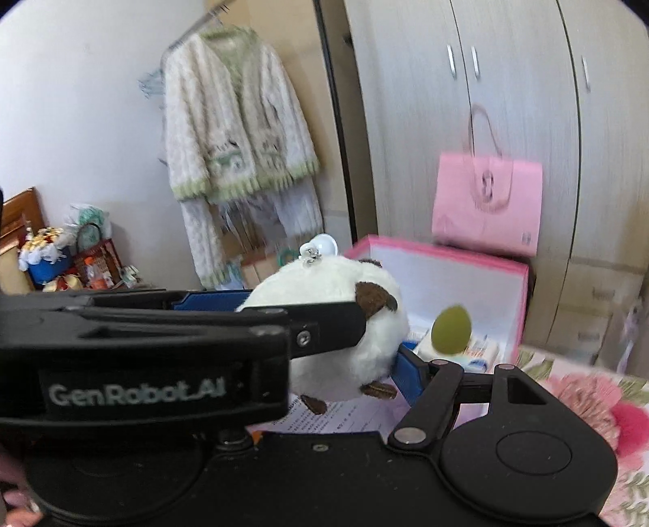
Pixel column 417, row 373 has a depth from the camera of 11 centimeters.
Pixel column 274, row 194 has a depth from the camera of 122 centimeters.
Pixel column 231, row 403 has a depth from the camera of 6 centimeters.
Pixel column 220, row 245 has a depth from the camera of 105 centimeters.
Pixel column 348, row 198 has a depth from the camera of 84 centimeters.
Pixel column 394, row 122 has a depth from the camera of 85 centimeters.
